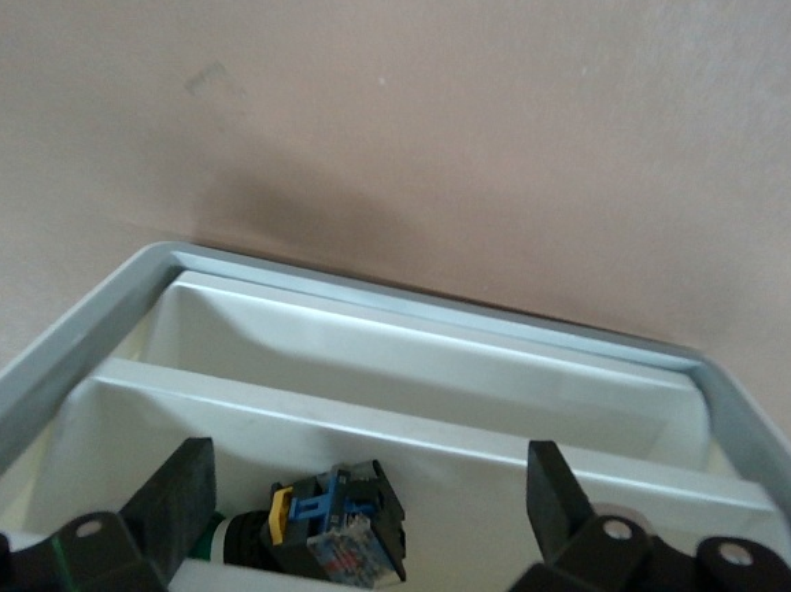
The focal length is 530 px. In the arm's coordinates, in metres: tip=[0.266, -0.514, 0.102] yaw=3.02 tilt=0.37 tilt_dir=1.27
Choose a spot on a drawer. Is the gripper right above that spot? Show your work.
Drawer: pixel (414, 344)
Spot straight below the gripper: (377, 428)
Offset right in the picture ~ 0.010 m
Offset up in the picture ~ -0.010 m, after correcting for the viewing angle (in raw pixels, the point is above the landing spot)
Picture right, in the arm's axes = (cos(yaw), sin(yaw)) = (cos(3.02), sin(3.02)) = (-0.993, 0.121)
Picture up, in the arm's axes = (-sin(yaw), cos(yaw)) = (-0.121, -0.993)
Move = offset right * picture right + offset up * picture up = 0.010 * (-0.993, 0.121) + (-0.010) * (-0.121, -0.993) = (-0.009, 0.011) m
Target = tip + move = (0.266, -0.514) + (-0.009, 0.011) = (0.257, -0.503) m
Length of the move = sqrt((-0.009)**2 + 0.011**2) = 0.014 m
Lined up (within 0.02 m)? 0.014 < 0.02, so yes
